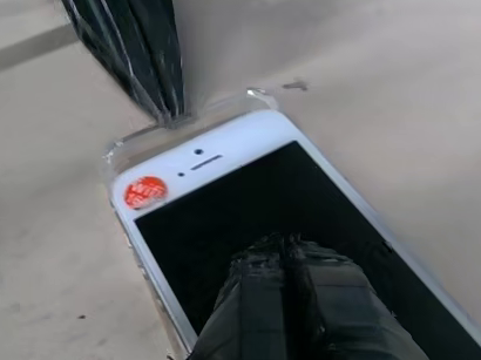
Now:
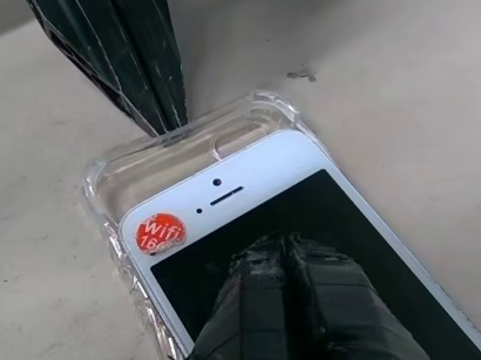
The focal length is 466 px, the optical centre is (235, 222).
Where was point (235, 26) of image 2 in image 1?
[237, 48]
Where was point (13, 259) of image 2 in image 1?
[41, 222]
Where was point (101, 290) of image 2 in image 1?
[112, 246]
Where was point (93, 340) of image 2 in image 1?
[101, 285]
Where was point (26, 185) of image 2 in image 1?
[58, 167]
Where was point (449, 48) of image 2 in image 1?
[420, 61]
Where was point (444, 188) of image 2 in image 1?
[413, 166]
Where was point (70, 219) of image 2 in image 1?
[91, 192]
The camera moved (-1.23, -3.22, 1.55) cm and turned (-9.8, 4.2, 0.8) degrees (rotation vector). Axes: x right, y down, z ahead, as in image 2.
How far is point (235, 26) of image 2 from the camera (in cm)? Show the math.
Match in image 1: (237, 48)
Lens distortion: small
With the camera's turn undone = (237, 48) rotated by (9.8, -4.2, -0.8) degrees = (198, -50)
Disparity in y = -50 - 26 = -76 px
Pixels from centre = -50 - 222 = -272 px
Depth = (focal length * move down - pixels from centre * move ahead) / disparity = (466 * (-3.22) - (-272) * 1.55) / (-76) = (-1500.52 - (-421.6)) / (-76) = -1078.92 / (-76) = 14.2 cm
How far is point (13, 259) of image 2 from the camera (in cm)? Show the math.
Match in image 1: (41, 222)
Lens distortion: small
With the camera's turn undone = (41, 222) rotated by (9.8, -4.2, -0.8) degrees = (-4, 143)
Disparity in y = 143 - 259 = -116 px
Pixels from centre = 143 - 222 = -79 px
Depth = (focal length * move down - pixels from centre * move ahead) / disparity = (466 * (-3.22) - (-79) * 1.55) / (-116) = (-1500.52 - (-122.45)) / (-116) = -1378.07 / (-116) = 11.9 cm
